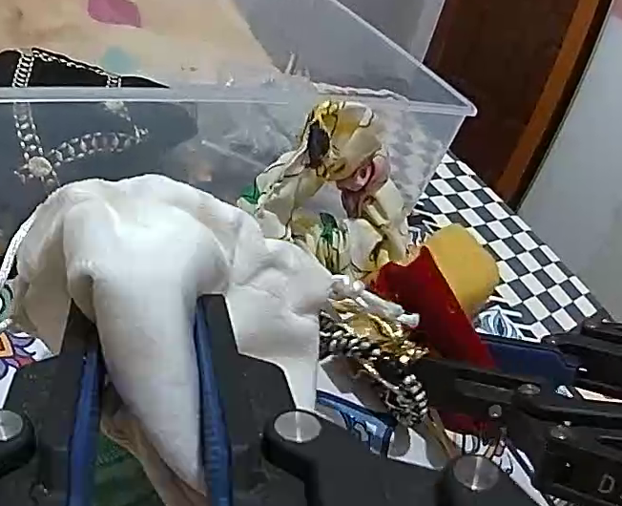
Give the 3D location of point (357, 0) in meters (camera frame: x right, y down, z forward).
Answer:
(0.216, -0.959, 2.137)

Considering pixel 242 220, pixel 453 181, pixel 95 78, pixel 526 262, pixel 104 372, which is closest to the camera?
pixel 104 372

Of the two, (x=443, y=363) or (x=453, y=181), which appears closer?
(x=443, y=363)

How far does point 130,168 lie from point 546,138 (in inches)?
56.33

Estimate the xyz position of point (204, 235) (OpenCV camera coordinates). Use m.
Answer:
(-0.022, -0.004, 0.119)

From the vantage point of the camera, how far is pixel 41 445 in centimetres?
7.4

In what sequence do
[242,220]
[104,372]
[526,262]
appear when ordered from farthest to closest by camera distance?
[526,262], [242,220], [104,372]

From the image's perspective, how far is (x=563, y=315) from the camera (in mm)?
319

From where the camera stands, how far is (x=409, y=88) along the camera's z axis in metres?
0.321

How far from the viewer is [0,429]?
7.2cm

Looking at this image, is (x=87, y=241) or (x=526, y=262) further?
(x=526, y=262)

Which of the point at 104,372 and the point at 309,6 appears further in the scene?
the point at 309,6

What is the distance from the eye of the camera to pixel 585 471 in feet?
0.465

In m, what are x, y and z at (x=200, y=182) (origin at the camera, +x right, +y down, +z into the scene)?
(-0.044, -0.028, 0.231)

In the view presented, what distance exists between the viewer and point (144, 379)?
92mm

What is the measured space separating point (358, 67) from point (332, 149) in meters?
0.146

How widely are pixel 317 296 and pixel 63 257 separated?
0.068 m

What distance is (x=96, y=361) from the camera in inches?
3.74

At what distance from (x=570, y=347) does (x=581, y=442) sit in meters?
0.078

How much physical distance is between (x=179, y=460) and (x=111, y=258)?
0.038 m

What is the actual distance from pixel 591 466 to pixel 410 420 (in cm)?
8.4

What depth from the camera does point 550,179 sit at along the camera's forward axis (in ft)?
4.804

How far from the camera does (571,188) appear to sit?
140.9cm
